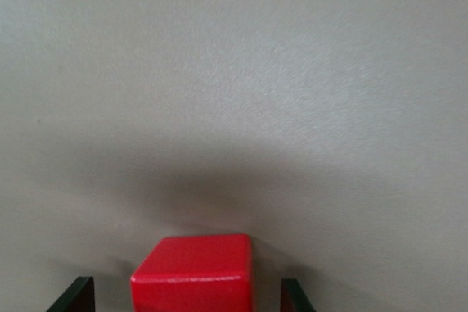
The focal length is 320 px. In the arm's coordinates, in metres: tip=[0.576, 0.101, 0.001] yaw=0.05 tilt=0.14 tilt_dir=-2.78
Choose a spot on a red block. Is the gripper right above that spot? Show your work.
Red block: pixel (195, 297)
Spot straight below the gripper: (188, 285)
Gap right in the picture ≈ 0.010 m
Gap up in the picture ≈ 0.014 m (as if seen from straight overhead; perspective puts the point's pixel below the landing spot)
Picture right, in the arm's axes = (cos(yaw), sin(yaw)) = (cos(0.05), sin(0.05)) = (0.999, 0.050)
Picture up, in the arm's axes = (-sin(yaw), cos(yaw)) = (-0.050, 0.999)
Move = gap right * picture right + gap up * picture up = 0.010 * (0.999, 0.050) + 0.014 * (-0.050, 0.999) = (0.009, 0.014) m
Goal = tip + move = (0.576, 0.101) + (0.009, 0.014) = (0.585, 0.115) m
Distance to move = sqrt(0.009^2 + 0.014^2) = 0.017 m
Lined up (within 0.02 m)? 0.017 < 0.02, so yes
